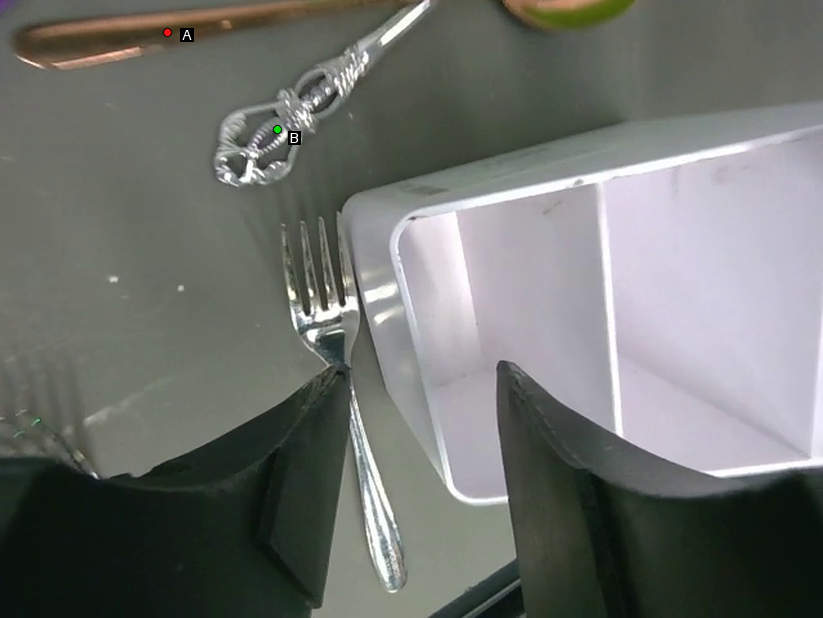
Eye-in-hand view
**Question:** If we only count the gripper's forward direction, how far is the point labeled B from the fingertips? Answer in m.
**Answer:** about 0.078 m

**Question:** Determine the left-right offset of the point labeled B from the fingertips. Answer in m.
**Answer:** left: 0.051 m

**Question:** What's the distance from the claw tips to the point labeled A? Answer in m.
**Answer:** about 0.132 m

